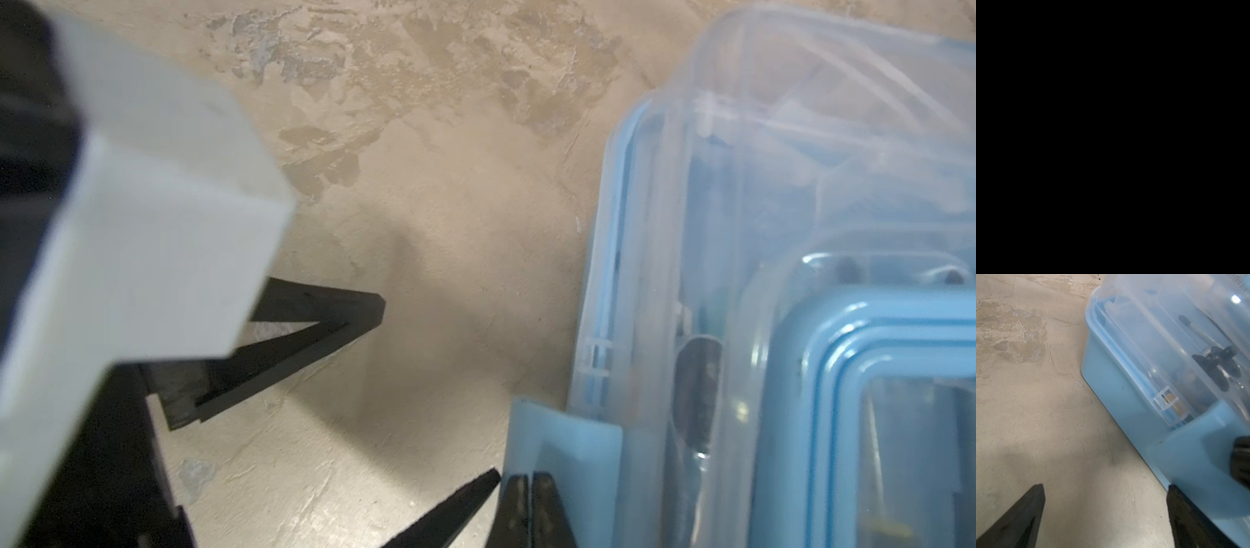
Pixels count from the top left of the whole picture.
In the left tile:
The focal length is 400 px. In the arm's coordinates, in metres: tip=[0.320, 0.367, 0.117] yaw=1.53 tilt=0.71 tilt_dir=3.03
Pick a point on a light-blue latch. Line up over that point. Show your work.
Light-blue latch: at (559, 437)
Where the gripper would land: (514, 441)
Offset right in the picture ≈ 0.009 m
Offset up in the picture ≈ 0.013 m
Picture right, in the arm's axes = (cos(yaw), sin(yaw)) = (cos(1.53), sin(1.53)) = (0.041, 0.999)
Picture up, in the arm's axes = (-sin(yaw), cos(yaw)) = (-0.999, 0.041)
Move = offset right × picture right + offset up × picture up = 0.009 × (0.041, 0.999) + 0.013 × (-0.999, 0.041) = (-0.013, 0.010) m
New position = tip + move = (0.320, 0.367) + (-0.013, 0.010) = (0.307, 0.377) m
Distance to move = √((-0.013)² + 0.010²) = 0.016 m
Already lined up (within 0.02 m)? 0.016 < 0.02, so yes
